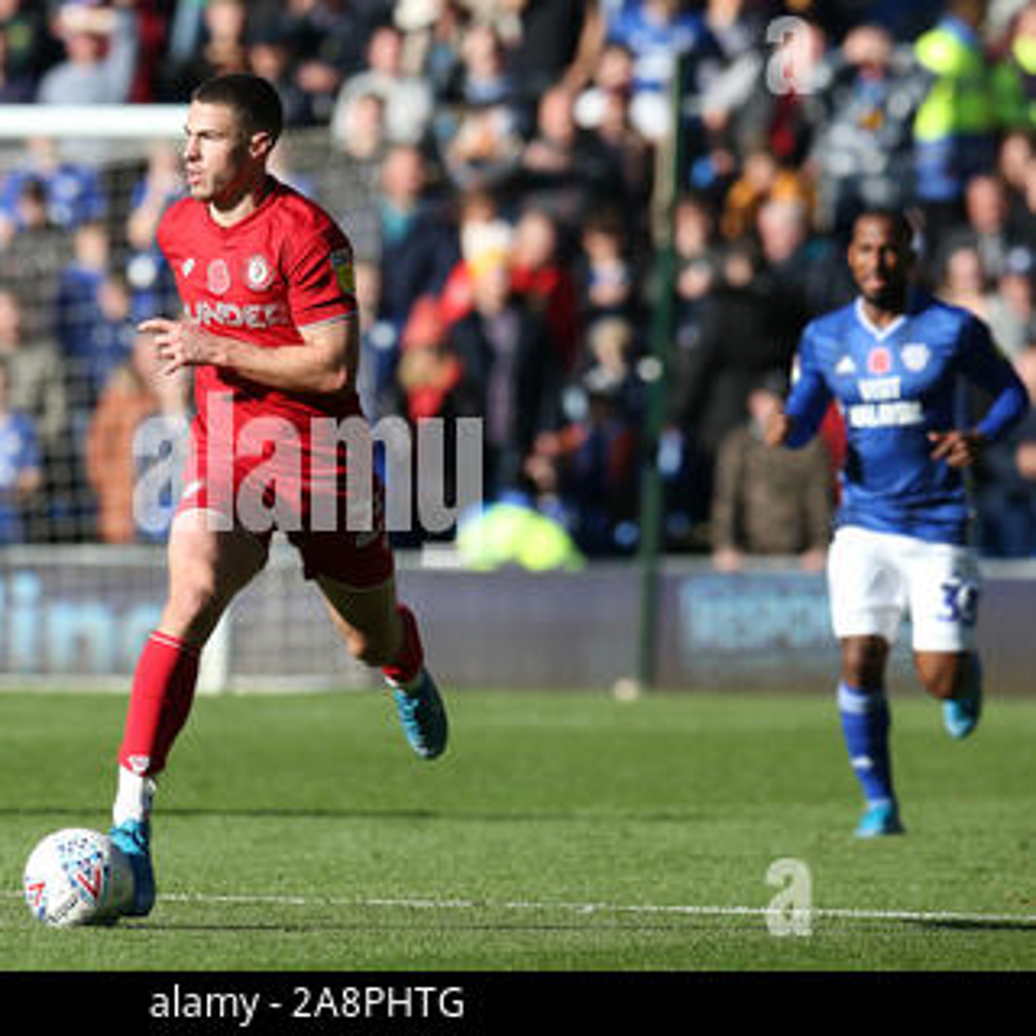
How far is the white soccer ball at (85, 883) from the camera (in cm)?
806.2
